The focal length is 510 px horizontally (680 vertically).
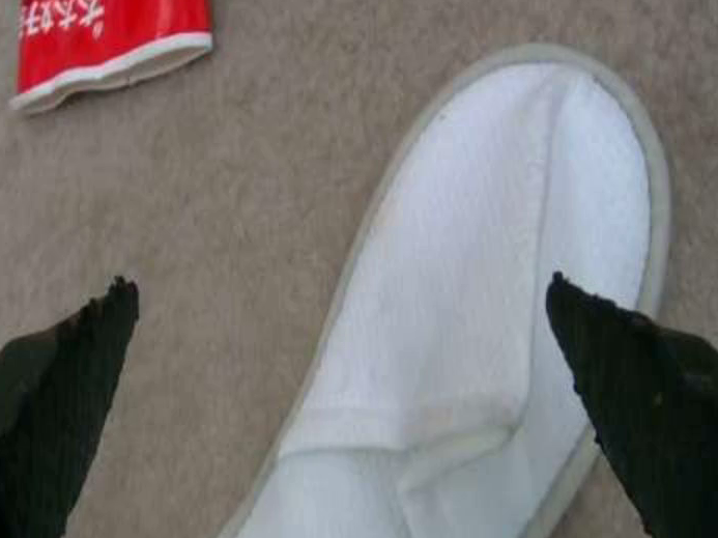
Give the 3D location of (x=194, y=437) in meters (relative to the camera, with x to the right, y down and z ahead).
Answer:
(-0.078, 0.060, 0.230)

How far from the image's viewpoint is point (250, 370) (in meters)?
0.233

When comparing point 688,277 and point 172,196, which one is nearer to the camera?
point 688,277

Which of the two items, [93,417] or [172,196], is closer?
[93,417]

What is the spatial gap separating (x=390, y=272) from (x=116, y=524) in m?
0.157

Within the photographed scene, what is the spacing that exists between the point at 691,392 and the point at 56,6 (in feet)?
1.285

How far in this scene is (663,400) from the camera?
9.3 cm

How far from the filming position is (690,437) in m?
0.087

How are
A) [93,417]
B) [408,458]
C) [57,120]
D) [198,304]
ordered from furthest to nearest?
1. [57,120]
2. [198,304]
3. [408,458]
4. [93,417]

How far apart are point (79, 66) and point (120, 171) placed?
68 millimetres

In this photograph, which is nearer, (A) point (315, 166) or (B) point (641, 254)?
(B) point (641, 254)

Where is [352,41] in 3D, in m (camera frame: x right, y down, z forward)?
(-0.004, -0.092, 0.280)

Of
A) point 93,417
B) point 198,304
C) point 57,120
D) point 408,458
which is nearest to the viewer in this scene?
point 93,417

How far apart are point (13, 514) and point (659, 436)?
0.107m

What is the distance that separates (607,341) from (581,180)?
3.96 inches

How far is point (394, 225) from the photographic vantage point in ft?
0.698

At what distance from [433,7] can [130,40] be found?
185 millimetres

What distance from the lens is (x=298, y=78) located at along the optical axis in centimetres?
28.2

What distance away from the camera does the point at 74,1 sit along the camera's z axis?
13.06 inches

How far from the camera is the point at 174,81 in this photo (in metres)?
0.311

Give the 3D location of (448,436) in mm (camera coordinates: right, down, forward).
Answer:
(30, 44, 177)

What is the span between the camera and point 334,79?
0.904ft

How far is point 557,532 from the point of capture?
0.182m
